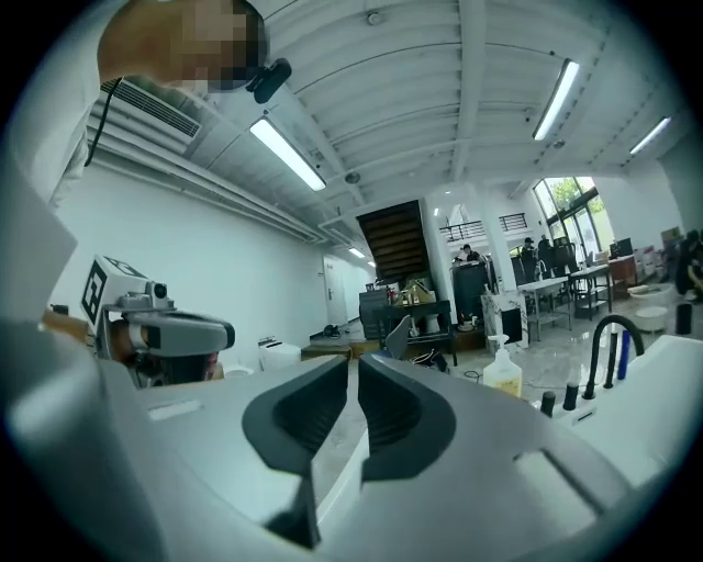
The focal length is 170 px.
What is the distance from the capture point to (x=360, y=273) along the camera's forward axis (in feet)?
21.754

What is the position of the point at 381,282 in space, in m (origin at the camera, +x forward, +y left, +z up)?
(3.496, -0.615, -0.118)

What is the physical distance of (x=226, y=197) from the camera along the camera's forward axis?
171.4 centimetres

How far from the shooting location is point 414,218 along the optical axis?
3.366 meters

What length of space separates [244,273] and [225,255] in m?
0.393

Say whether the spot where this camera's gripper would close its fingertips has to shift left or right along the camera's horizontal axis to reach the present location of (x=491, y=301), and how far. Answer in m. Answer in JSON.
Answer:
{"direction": "right", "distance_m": 1.773}

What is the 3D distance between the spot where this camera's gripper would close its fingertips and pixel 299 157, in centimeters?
198.1

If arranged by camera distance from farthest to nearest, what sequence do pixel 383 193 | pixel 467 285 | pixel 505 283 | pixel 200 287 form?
pixel 383 193 > pixel 467 285 > pixel 505 283 > pixel 200 287

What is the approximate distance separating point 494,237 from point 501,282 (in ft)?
2.272

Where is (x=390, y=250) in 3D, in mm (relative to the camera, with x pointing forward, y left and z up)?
(4015, -931, 651)

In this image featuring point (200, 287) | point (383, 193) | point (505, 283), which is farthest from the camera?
point (383, 193)

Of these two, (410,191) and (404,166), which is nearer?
(404,166)

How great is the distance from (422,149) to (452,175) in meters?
1.052

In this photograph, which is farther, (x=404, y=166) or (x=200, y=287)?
(x=404, y=166)

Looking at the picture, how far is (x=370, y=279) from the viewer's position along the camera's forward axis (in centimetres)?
671.2

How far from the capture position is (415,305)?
6.610 feet

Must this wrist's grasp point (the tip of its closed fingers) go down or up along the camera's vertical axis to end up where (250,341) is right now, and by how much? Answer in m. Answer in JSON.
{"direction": "down", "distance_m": 0.889}

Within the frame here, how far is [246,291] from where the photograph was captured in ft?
7.280

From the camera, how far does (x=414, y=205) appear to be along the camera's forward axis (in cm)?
315.2

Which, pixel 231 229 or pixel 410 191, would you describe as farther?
pixel 410 191

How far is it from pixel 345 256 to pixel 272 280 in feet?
10.083

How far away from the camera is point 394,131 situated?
1.596 meters

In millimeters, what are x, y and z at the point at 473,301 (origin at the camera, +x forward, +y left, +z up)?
(2313, -1948, -390)

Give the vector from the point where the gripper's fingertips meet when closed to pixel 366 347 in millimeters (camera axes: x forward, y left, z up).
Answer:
(2486, -228, -1101)

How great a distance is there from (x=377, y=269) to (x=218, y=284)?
11.916 ft

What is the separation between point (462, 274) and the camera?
243.3cm

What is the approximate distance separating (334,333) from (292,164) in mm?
3244
